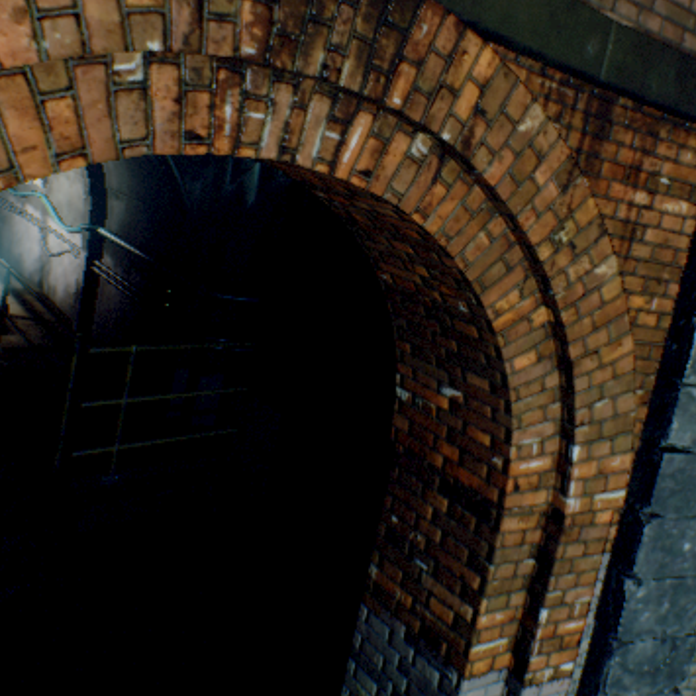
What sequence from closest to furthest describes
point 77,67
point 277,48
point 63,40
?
point 63,40, point 77,67, point 277,48

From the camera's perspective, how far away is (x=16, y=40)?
4.38 ft

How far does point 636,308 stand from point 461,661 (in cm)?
215

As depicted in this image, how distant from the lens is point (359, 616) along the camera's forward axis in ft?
14.2

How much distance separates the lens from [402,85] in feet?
6.71

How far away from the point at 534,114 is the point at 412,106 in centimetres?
63

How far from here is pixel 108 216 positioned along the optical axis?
924cm

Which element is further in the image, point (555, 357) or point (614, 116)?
point (555, 357)

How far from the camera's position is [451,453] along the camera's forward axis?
143 inches

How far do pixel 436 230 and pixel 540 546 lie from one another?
2.00m

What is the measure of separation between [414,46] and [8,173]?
4.19 ft

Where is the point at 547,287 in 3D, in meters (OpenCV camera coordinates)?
(0.95, -0.29, 2.86)

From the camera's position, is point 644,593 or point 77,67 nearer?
point 77,67

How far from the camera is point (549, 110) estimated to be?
8.61 feet

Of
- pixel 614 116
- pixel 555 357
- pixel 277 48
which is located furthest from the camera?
pixel 555 357

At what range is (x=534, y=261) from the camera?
9.17 ft

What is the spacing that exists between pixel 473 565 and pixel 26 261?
37.0ft

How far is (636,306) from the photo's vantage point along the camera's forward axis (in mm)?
3294

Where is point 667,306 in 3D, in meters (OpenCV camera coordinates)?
(1.81, -0.24, 3.37)

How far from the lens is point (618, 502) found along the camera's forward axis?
3.48m

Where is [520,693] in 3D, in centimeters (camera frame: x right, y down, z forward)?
(98, 185, 372)

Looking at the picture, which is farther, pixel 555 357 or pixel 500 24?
pixel 555 357

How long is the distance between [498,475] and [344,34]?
2.39 metres
